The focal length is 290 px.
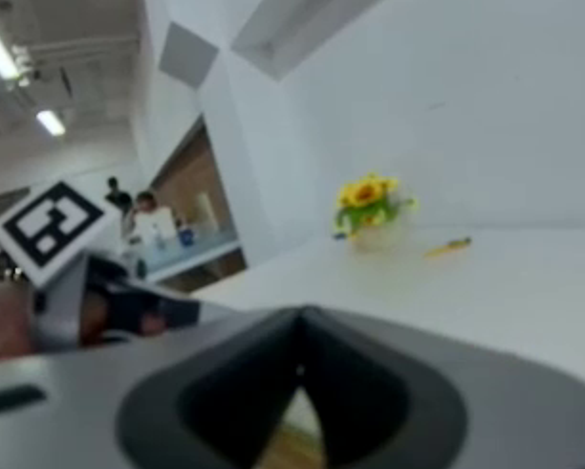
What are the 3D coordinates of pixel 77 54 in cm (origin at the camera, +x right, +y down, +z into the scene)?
(-246.6, -188.6, 238.6)

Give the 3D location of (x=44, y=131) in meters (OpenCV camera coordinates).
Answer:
(-4.975, -1.800, 4.473)

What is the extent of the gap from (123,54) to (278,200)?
3377mm

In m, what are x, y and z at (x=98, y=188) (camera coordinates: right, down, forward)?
(-3.894, -0.772, 5.132)

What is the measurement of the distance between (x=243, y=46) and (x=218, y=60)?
0.339ft

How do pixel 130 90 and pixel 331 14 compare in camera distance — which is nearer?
pixel 331 14

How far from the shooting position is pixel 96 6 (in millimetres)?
2004

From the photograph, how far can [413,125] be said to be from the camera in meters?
0.600

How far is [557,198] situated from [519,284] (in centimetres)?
20.5

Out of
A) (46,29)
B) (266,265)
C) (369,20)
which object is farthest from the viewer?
(46,29)

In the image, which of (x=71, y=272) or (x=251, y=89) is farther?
(x=251, y=89)

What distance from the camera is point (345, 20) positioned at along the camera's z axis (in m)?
0.612

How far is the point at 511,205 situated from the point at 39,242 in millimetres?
676

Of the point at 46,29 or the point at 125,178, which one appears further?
the point at 125,178

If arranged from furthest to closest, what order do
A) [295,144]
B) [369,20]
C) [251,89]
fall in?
1. [295,144]
2. [251,89]
3. [369,20]

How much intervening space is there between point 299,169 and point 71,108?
5175 mm

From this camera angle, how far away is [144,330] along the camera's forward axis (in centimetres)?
15.4

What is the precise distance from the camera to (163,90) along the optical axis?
210.0 centimetres

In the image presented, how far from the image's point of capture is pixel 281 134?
0.981 m

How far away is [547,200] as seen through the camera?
426 millimetres

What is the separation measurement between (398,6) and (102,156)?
245.15 inches

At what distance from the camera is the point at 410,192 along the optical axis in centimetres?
69.2

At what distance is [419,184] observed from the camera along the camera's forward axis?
2.160ft
